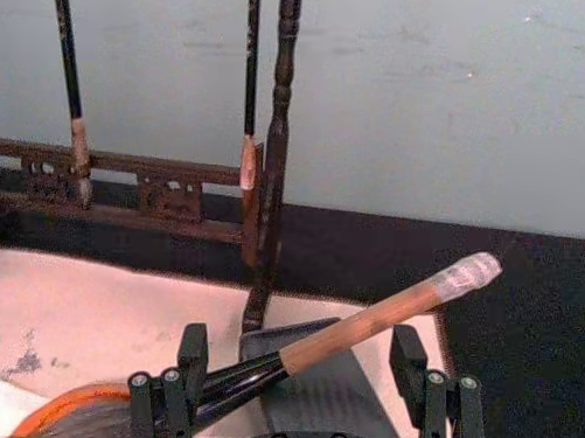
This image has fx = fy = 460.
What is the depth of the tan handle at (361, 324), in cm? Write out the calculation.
True size ≈ 11.3 cm
Endpoints: (283, 361), (497, 261)
Size in the image = √((497 − 283)² + (361 − 261)²) = 236 px
Distance from the camera = focal length × true size ÷ size in the image = 460 × 11.3 ÷ 236 = 22.0 cm
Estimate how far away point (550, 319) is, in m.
0.36
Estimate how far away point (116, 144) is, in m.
0.51
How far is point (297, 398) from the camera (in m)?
0.22
